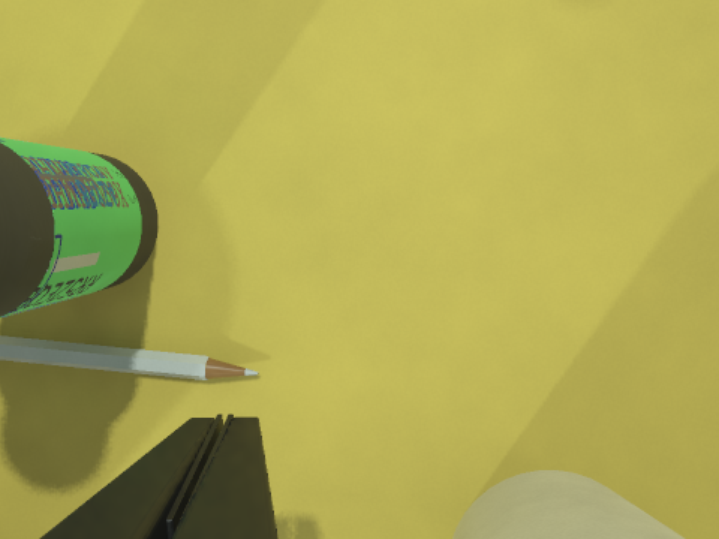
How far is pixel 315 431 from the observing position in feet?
0.80

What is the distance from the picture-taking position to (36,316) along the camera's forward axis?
246 mm

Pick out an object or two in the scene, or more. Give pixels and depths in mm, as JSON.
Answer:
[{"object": "bottle", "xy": [14, 226], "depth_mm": 156}, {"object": "pencil", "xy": [72, 355], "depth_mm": 239}]

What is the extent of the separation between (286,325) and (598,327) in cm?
9.6

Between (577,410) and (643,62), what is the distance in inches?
4.23

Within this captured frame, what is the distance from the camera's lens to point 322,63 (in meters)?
0.23

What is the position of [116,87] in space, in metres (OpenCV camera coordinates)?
(-0.074, -0.056, 0.238)

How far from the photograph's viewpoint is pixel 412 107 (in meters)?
0.23

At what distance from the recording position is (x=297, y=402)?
24.3cm

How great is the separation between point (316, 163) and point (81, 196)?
0.07 metres

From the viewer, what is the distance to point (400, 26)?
231 millimetres

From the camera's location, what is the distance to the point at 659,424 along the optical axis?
236mm

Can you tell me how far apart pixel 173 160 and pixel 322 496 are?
115 mm

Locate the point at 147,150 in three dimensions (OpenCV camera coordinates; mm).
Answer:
(-65, -37, 239)

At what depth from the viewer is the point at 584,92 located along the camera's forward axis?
229 mm

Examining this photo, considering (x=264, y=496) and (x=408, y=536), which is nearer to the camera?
(x=264, y=496)
